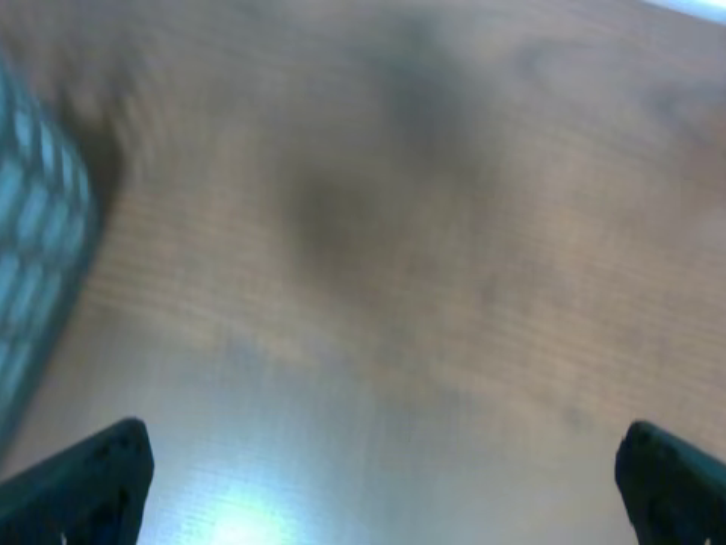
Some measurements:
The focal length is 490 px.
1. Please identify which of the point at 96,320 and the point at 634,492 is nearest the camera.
point at 634,492
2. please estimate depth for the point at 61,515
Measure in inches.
2.9
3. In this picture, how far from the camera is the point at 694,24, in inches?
15.2
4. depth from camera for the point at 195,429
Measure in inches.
11.6
